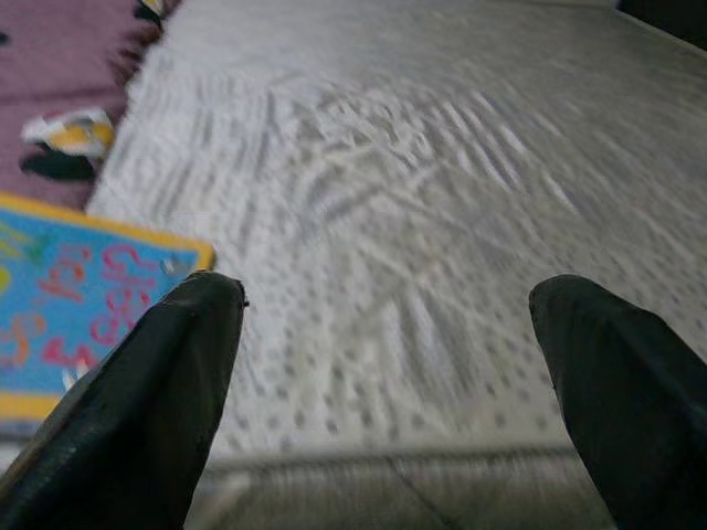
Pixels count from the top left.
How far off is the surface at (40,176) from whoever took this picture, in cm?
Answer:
38.9 centimetres.
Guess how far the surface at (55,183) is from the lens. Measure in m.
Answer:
0.390 metres.
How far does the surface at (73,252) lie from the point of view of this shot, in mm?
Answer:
323 millimetres.
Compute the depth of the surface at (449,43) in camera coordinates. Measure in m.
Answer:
0.905 metres.
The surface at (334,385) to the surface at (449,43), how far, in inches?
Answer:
32.7 inches.
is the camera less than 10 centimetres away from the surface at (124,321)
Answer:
Nope.
